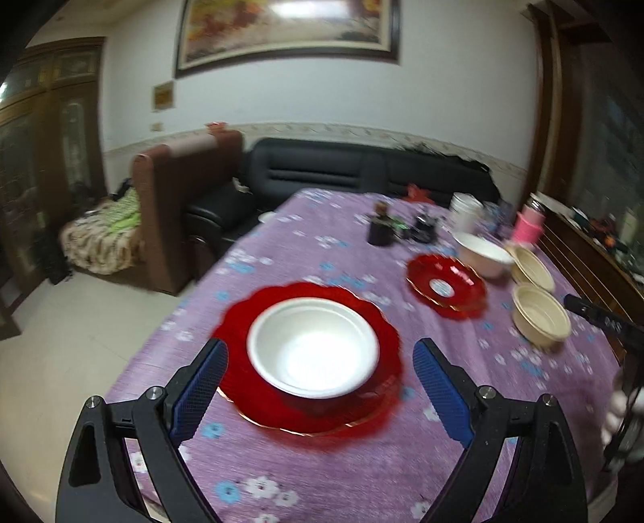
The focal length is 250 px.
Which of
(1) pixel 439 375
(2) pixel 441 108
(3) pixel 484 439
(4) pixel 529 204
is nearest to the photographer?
(3) pixel 484 439

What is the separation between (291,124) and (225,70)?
79.6 cm

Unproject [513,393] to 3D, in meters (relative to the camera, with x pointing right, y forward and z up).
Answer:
(0.260, 0.228, -0.166)

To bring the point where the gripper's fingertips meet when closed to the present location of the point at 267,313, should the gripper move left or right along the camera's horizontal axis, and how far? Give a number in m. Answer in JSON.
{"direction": "left", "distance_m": 0.062}

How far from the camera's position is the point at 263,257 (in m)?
0.448

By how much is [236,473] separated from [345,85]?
6.501 ft

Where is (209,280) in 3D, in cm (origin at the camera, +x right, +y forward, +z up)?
(-18.6, 38.2, -1.6)

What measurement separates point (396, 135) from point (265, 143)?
3.141ft

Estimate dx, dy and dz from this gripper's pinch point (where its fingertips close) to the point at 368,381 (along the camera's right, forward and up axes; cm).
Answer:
(4.5, 8.9, -7.1)

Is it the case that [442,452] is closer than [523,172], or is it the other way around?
[442,452]

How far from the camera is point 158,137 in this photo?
179.4cm

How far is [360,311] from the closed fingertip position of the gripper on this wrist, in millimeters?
177

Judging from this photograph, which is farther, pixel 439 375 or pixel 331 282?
pixel 331 282

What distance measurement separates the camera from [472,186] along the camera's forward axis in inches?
55.42

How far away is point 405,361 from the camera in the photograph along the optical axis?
28.6cm

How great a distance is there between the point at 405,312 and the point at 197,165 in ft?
4.727

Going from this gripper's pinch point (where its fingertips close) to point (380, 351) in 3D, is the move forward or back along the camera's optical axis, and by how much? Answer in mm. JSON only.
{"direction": "forward", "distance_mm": 120}

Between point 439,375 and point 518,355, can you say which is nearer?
point 439,375

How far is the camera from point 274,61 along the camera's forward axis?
1.354 m

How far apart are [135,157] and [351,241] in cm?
119.4

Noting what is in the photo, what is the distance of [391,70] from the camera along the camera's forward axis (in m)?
1.283

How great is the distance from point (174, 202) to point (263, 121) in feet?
3.247

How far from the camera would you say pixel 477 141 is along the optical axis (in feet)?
4.665

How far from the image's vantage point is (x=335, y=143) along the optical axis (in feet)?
5.110

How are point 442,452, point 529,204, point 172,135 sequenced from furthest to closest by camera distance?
point 172,135
point 529,204
point 442,452

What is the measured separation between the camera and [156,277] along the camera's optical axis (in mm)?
1335

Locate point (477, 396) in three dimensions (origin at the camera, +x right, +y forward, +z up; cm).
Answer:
(5.4, 6.5, -4.3)
